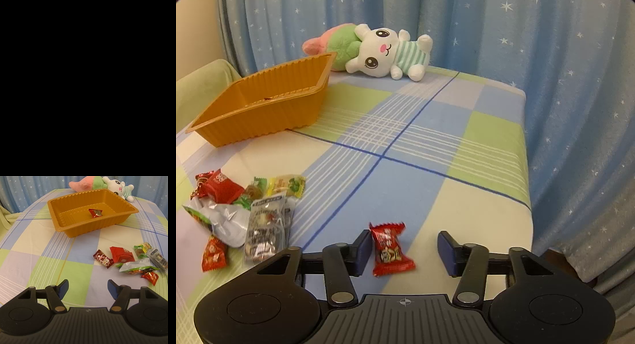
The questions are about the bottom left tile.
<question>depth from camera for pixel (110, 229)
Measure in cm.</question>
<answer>30.0 centimetres</answer>
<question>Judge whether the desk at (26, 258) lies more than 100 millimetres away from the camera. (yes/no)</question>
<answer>yes</answer>
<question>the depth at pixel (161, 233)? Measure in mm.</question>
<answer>291 millimetres</answer>
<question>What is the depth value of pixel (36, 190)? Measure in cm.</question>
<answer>65.9 centimetres</answer>
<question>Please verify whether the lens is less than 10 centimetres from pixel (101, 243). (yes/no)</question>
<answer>no</answer>
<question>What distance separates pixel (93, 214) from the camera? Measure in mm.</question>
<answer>304 millimetres</answer>
